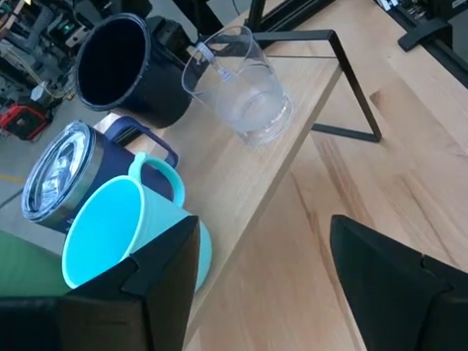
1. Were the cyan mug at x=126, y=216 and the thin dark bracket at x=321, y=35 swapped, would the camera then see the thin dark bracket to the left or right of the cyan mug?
left
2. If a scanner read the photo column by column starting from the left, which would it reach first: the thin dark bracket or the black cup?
the black cup
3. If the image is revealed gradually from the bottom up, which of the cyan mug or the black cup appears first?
the cyan mug
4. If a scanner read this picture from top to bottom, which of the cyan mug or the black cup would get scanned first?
the black cup
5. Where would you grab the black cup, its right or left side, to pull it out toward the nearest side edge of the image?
left
